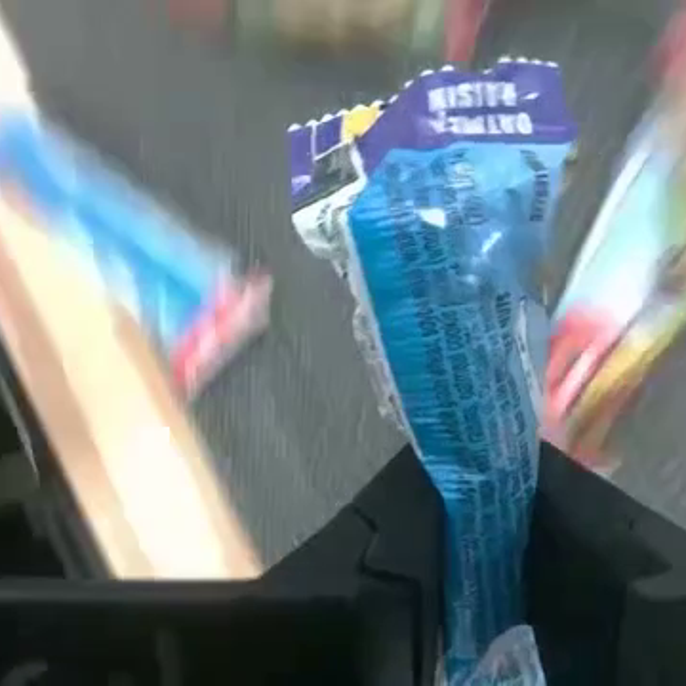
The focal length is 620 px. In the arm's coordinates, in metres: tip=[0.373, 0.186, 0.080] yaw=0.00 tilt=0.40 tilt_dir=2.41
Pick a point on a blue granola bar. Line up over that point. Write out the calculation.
Blue granola bar: at (452, 303)
Spot straight below the gripper: (538, 378)
Gap right in the image: about 0.005 m, ignoring height (the point only appears left of the landing spot because of the viewpoint)
Gap up in the image: about 0.027 m
Image right, in the arm's axes = (cos(yaw), sin(yaw)) = (cos(0.00), sin(0.00)) = (1.000, 0.000)
Image up, in the arm's axes = (-sin(yaw), cos(yaw)) = (0.000, 1.000)
Move = gap right * image right + gap up * image up = 0.005 * (1.000, 0.000) + 0.027 * (0.000, 1.000) = (0.005, 0.027) m
New position = tip + move = (0.373, 0.186) + (0.005, 0.027) = (0.378, 0.213) m
Distance to move = sqrt(0.005^2 + 0.027^2) = 0.027 m
Lined up before moving (within 0.02 m)? 0.027 >= 0.02, so no
